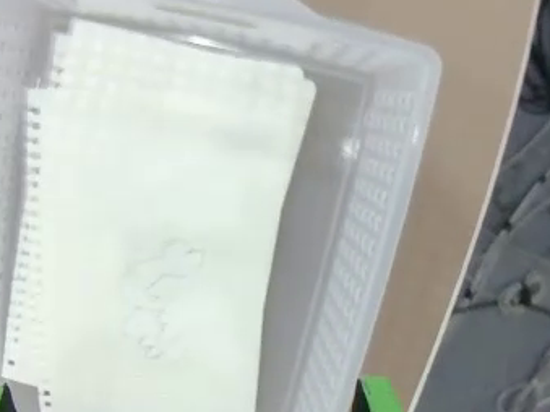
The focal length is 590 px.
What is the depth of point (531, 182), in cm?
120.7
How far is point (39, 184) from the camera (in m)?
0.327
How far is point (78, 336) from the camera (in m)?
0.353
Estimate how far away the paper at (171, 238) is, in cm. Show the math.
Real size ≈ 14.7 cm
Edge pixels: (24, 212), (271, 257)
Size in pixels = √((271 − 24)² + (257 − 212)²) = 251 px
Depth = focal length × real size / size in pixels = 590 × 14.7 / 251 = 34.6 cm
